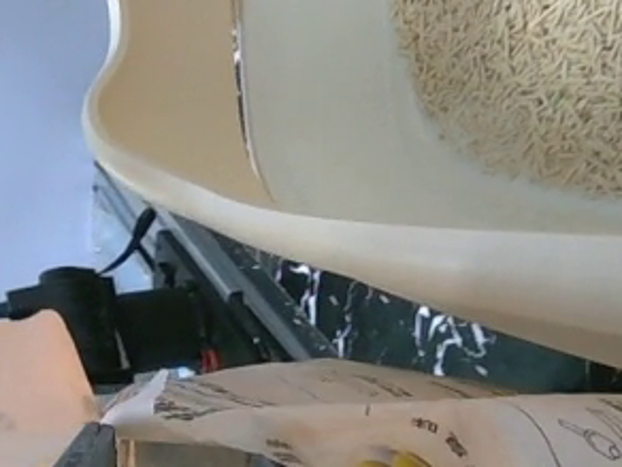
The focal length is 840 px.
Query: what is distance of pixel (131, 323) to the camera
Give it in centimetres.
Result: 59.2 centimetres
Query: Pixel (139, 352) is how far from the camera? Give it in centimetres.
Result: 59.1 centimetres
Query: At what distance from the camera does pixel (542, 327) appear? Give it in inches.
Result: 8.5 inches
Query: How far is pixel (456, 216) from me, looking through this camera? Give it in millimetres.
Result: 369 millimetres
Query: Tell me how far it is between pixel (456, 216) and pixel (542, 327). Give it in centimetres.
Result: 15.6 centimetres
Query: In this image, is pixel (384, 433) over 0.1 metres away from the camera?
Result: yes
